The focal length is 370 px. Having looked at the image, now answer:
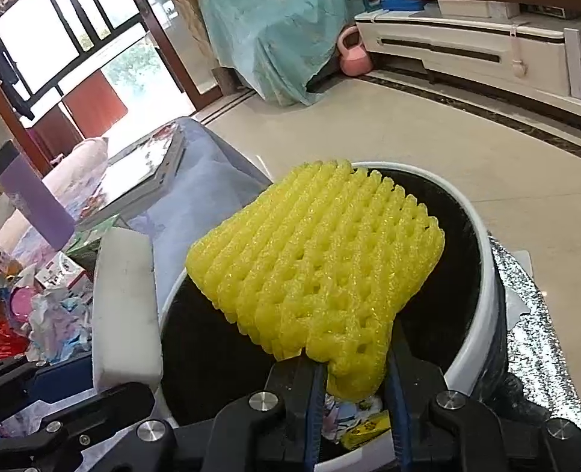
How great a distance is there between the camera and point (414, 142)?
1130mm

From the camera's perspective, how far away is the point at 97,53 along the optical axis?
306.1cm

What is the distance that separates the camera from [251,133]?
1.775 metres

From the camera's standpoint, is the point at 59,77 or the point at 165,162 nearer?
the point at 165,162

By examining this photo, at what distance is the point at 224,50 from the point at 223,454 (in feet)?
7.786

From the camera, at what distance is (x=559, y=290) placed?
1.858 ft

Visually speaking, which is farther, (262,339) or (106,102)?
(106,102)

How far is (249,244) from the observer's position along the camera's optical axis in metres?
0.123

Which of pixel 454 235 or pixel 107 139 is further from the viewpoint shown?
pixel 107 139

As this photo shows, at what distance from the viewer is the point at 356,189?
13.2 cm

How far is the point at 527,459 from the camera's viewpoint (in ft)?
0.179

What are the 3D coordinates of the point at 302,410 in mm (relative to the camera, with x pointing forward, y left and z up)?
(77, -2, -39)

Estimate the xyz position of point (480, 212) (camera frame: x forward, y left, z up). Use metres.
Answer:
(0.802, -0.448, 0.057)

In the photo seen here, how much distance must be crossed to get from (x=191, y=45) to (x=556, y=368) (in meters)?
2.697

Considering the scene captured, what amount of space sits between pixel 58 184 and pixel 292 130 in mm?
1237

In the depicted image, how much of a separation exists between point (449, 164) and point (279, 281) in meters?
1.001

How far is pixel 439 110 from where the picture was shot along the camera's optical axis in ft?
3.909
